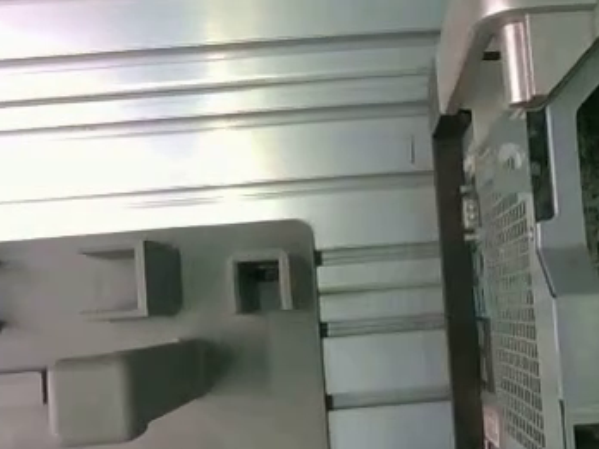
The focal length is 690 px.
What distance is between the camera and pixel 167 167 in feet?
1.282

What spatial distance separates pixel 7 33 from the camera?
0.409m

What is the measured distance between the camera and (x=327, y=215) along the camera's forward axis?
14.89 inches

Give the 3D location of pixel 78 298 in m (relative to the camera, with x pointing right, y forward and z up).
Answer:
(-0.117, 0.378, -0.040)

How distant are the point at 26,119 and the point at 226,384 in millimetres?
184

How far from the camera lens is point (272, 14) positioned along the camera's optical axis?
1.295 feet

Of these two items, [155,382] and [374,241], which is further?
[374,241]

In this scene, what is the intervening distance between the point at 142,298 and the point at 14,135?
134 millimetres

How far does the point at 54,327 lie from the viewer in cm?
37.8

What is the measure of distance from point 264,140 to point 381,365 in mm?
140

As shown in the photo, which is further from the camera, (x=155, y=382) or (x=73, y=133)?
(x=73, y=133)

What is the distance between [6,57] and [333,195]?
19.8 cm

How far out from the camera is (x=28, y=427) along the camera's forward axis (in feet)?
1.222

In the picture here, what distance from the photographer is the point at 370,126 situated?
0.382 meters

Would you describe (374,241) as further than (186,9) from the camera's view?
No

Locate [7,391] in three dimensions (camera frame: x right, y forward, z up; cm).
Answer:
(-15.0, 36.7, -8.7)

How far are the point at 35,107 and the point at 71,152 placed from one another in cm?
3.3

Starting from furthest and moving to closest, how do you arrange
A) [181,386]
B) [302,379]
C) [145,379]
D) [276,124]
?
[276,124] → [302,379] → [181,386] → [145,379]

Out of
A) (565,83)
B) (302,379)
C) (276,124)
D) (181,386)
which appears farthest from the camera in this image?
(276,124)

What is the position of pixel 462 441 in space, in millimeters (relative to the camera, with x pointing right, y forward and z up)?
(84, 340, -112)

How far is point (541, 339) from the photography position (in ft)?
0.705

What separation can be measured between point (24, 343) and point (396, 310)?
0.199 metres

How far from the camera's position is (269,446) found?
1.184ft
